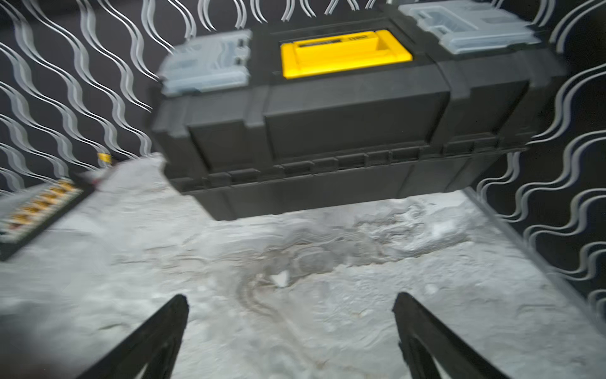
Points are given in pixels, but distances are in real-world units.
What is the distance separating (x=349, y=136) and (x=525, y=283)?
26.8cm

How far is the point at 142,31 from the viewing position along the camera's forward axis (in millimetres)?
355

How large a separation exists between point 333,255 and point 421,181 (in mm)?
156

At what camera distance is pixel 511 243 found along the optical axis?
281mm

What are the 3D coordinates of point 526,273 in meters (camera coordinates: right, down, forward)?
(0.282, 0.100, 0.256)

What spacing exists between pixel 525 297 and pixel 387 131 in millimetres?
241

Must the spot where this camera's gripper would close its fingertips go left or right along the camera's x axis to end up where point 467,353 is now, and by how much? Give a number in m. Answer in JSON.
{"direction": "right", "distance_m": 0.050}

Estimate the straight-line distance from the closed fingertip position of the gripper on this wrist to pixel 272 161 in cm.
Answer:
15.5

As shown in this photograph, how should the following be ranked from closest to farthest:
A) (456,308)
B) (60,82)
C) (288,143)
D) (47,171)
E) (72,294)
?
(288,143), (456,308), (72,294), (60,82), (47,171)

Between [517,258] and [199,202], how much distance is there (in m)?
0.41

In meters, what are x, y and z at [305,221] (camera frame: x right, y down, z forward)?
(0.017, 0.051, 0.320)

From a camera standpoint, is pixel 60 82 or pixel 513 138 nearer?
pixel 513 138

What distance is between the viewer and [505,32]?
0.709 feet

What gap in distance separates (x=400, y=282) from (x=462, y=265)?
8.4 cm

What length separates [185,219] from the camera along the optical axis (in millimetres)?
339

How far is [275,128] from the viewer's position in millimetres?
204

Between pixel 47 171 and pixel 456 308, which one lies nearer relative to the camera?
pixel 456 308

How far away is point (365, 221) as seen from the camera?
31.4 cm

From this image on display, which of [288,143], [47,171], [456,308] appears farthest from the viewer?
[47,171]

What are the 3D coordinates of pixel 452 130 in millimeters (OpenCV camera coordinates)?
(167, -54, 223)

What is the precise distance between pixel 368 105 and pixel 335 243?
17.6 cm

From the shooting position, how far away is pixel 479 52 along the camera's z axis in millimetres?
208

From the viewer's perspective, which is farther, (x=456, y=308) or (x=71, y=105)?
(x=71, y=105)

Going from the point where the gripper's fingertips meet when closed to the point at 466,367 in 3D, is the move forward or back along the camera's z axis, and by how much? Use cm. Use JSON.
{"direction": "back", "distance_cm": 3.6}

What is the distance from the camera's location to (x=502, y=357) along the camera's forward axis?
21.2 cm

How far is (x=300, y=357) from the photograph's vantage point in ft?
0.74

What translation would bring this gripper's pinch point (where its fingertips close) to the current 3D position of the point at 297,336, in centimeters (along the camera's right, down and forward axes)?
(0.3, 10.6, 14.0)
